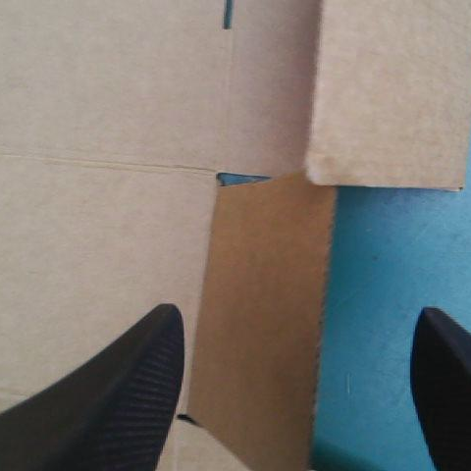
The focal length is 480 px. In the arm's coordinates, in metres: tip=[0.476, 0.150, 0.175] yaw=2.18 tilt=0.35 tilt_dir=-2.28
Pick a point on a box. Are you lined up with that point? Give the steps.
Box: pixel (120, 103)
Going straight down, the gripper lands at: (313, 281)
Gap right in the image ≈ -0.087 m
Gap up in the image ≈ 0.076 m
Image right, in the arm's axes = (cos(yaw), sin(yaw)) = (cos(2.18), sin(2.18)) = (-0.572, 0.820)
Image up, in the arm's axes = (-sin(yaw), cos(yaw)) = (-0.820, -0.572)
Move = gap right · image right + gap up · image up = -0.087 · (-0.572, 0.820) + 0.076 · (-0.820, -0.572) = (-0.013, -0.115) m
Target = tip + move = (0.476, 0.150) + (-0.013, -0.115) = (0.463, 0.035) m
Distance to move = √((-0.013)² + (-0.115)²) = 0.116 m
Lined up (within 0.02 m)? 0.116 ≥ 0.02, so no
